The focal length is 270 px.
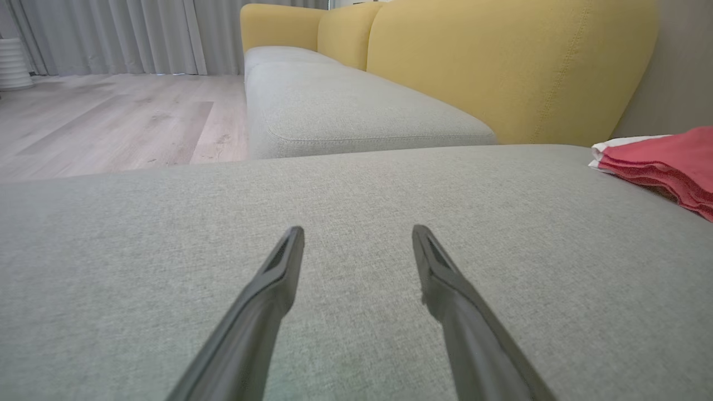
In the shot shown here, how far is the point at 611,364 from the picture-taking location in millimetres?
122

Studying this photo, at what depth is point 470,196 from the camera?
0.786 feet

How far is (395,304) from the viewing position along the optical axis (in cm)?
13.9

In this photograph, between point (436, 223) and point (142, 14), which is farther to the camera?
point (142, 14)

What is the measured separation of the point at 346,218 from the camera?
0.199 meters

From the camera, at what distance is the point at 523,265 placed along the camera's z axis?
170mm

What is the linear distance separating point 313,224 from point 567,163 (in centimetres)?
37.3

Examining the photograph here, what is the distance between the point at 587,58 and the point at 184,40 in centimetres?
341.3

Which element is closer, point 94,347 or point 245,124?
point 94,347

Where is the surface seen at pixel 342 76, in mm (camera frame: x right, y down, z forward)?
(-47, -482, 956)

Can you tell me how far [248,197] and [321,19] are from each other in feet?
8.432

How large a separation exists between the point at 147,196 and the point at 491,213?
277 mm

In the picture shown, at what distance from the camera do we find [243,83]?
2.609 meters

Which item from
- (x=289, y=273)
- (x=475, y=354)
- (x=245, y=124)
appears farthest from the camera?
(x=245, y=124)

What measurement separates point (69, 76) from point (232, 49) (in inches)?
61.17

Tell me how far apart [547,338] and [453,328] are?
97mm

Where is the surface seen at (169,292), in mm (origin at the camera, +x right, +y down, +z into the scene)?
(-94, 40, 135)

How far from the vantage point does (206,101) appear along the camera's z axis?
1.967m

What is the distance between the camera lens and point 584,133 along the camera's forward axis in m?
0.646

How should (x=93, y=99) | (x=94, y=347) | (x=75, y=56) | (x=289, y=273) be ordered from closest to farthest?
1. (x=289, y=273)
2. (x=94, y=347)
3. (x=93, y=99)
4. (x=75, y=56)

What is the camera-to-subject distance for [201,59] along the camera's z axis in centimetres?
281.3

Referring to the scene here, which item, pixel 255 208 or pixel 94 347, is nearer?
pixel 94 347

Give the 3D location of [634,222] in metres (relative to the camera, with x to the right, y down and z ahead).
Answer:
(0.247, 0.009, 0.232)
